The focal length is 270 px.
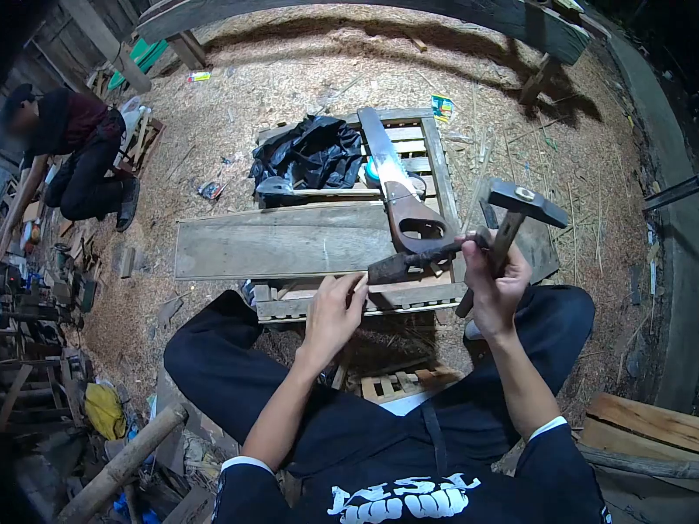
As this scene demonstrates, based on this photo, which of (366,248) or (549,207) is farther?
(366,248)

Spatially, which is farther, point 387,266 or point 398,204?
point 398,204

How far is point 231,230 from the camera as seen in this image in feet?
1.596

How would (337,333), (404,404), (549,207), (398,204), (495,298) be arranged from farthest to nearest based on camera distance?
1. (404,404)
2. (398,204)
3. (337,333)
4. (495,298)
5. (549,207)

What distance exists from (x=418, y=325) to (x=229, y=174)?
0.899m

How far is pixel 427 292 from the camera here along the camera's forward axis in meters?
0.453

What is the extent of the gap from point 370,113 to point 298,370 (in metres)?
0.500

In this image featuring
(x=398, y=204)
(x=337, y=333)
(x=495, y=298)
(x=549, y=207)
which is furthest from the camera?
(x=398, y=204)

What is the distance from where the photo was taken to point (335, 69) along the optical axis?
3.235 ft

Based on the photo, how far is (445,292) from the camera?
447 mm

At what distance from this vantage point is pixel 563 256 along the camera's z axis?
0.799 metres

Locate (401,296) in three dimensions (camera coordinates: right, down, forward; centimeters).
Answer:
(8.9, 6.0, 45.6)

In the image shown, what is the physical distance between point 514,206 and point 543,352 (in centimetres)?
28.7

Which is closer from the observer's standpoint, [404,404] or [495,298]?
[495,298]

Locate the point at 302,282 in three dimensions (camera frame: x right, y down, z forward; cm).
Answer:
(-8.9, 3.9, 50.6)

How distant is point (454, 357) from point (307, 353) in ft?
2.020

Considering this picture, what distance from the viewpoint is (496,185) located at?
174 mm

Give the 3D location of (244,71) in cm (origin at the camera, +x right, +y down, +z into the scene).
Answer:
(-57.1, -99.4, 107.3)

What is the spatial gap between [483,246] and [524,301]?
26.8cm

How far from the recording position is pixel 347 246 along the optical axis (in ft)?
1.544

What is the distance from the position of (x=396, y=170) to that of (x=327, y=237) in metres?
0.177

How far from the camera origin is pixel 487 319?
25.8 centimetres

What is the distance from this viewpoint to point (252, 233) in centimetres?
48.4
